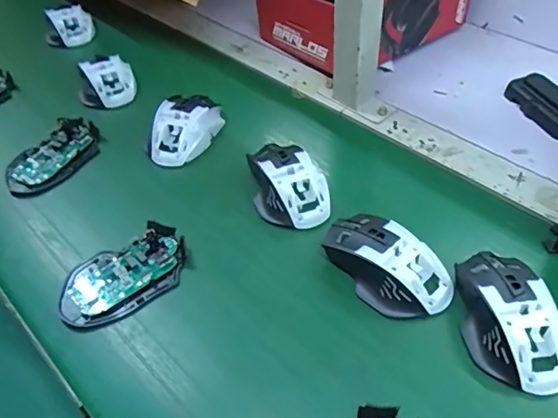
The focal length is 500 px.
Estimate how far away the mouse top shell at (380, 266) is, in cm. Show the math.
Edges: (340, 218), (437, 314)
True span ≈ 11.5 cm
Apparent span = √((437 − 340)² + (314 − 218)²) = 136 px
Distance = focal length × true span / apparent span = 500 × 11.5 / 136 = 42.3 cm
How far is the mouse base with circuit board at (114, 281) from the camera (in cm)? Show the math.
Edges: (60, 318), (184, 240)
True span ≈ 12.9 cm
Apparent span = √((184 − 60)² + (318 − 240)²) = 146 px
Distance = focal length × true span / apparent span = 500 × 12.9 / 146 = 44.2 cm
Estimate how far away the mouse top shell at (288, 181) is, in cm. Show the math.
Edges: (290, 145), (290, 228)
True span ≈ 8.3 cm
Apparent span = 228 − 145 = 83 px
Distance = focal length × true span / apparent span = 500 × 8.3 / 83 = 50.0 cm
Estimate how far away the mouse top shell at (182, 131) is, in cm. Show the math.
Edges: (152, 124), (224, 124)
True span ≈ 8.2 cm
Apparent span = 224 − 152 = 72 px
Distance = focal length × true span / apparent span = 500 × 8.2 / 72 = 56.9 cm
